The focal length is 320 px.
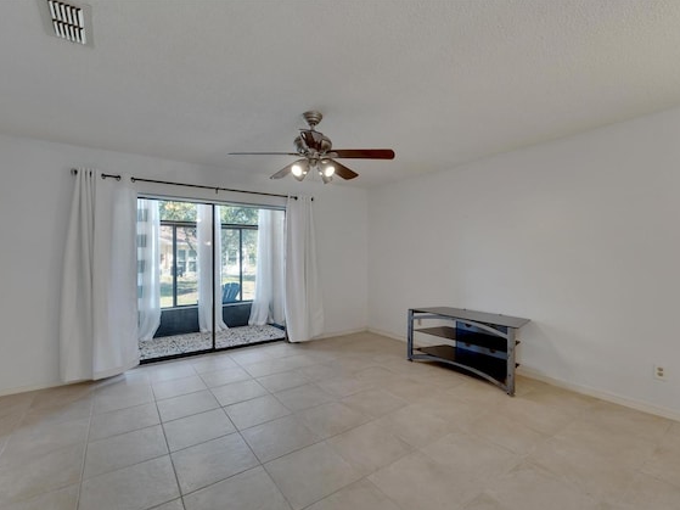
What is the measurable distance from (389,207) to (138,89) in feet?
12.2

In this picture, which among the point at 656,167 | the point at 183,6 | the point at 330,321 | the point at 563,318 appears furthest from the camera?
the point at 330,321

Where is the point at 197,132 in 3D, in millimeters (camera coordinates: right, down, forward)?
(-1338, -1157, 3025)

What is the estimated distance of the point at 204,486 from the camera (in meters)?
1.87

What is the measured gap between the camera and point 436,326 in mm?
4427

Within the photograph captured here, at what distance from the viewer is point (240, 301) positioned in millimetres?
5784

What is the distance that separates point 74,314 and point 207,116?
96.8 inches

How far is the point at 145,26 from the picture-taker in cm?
162

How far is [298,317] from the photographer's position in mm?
4744

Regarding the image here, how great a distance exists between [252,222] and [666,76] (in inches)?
207

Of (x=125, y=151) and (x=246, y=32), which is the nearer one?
(x=246, y=32)

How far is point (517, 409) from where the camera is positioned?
2763 millimetres

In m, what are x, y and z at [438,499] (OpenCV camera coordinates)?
(0.54, 1.34, 1.75)

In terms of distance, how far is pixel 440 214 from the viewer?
4.40m

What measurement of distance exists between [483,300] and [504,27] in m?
2.99

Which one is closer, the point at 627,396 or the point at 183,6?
the point at 183,6

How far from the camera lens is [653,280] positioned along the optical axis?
8.75 feet

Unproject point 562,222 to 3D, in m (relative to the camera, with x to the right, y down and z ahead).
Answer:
(2.24, -0.33, 3.20)

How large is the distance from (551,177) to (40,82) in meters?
4.33

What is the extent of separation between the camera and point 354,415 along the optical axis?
105 inches

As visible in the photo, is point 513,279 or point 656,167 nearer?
point 656,167

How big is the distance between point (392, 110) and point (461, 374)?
2.85 meters

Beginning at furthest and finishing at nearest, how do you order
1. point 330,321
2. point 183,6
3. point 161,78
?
point 330,321 → point 161,78 → point 183,6
